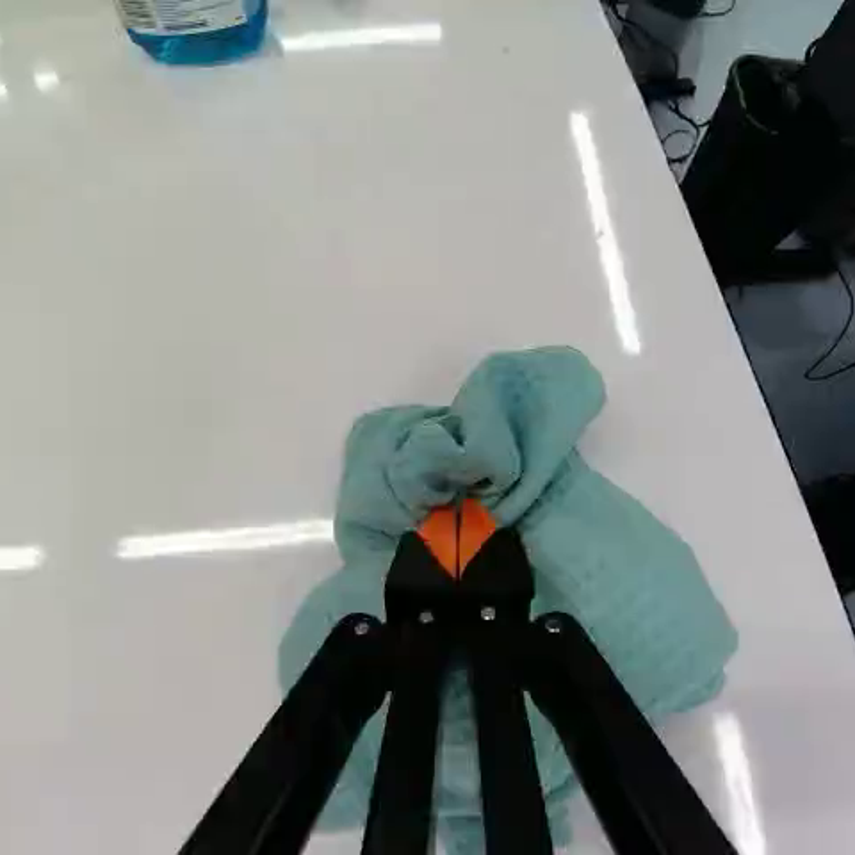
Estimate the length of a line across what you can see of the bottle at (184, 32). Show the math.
Actual size ~ 9.9 cm
Endpoints: (129, 32), (262, 32)
Size in pixels = 262 - 129 = 133 px
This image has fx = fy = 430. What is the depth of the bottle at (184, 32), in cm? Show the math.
Distance from the camera = focal length * actual size / size in pixels = 430 * 9.9 / 133 = 32.0 cm
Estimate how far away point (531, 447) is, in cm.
17.5
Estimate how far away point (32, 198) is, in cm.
28.6
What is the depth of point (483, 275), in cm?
26.9
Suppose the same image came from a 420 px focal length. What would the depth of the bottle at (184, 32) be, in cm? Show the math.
Distance from the camera = focal length * actual size / size in pixels = 420 * 9.9 / 133 = 31.3 cm
